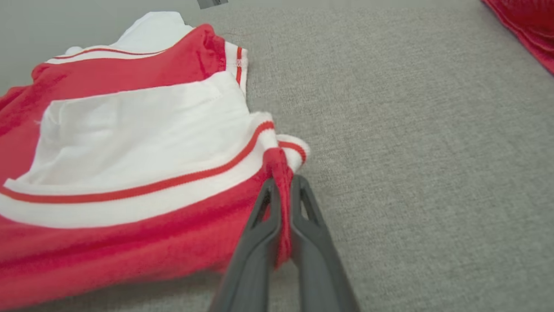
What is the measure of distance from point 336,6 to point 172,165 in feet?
0.735

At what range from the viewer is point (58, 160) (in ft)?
0.544

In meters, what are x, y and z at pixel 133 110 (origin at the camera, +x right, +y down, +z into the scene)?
(-0.094, -0.030, 0.184)

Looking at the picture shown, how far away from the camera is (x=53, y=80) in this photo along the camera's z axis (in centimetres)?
23.3

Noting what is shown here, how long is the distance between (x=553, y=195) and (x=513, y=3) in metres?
0.148

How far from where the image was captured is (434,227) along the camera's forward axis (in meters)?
0.116

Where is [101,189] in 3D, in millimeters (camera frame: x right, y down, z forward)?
(-92, 18, 146)

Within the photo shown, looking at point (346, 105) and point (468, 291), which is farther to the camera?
point (346, 105)

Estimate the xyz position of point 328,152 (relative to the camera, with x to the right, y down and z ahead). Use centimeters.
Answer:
(2.7, -0.2, 14.8)

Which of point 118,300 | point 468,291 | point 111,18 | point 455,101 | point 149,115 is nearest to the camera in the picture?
point 468,291

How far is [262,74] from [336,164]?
3.91 inches

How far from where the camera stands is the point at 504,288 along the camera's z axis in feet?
0.323

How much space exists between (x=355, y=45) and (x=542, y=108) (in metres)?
0.122

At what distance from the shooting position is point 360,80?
0.182 m

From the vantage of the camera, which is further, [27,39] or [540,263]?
[27,39]

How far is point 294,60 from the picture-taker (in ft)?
0.692

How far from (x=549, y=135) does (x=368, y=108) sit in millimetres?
91

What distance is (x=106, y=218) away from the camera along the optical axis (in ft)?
0.437

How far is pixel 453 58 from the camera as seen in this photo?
182mm

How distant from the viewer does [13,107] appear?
218mm

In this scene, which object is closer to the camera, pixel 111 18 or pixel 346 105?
pixel 346 105

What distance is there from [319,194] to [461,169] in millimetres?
69

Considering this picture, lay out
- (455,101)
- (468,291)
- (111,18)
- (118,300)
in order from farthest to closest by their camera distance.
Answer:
(111,18), (455,101), (118,300), (468,291)
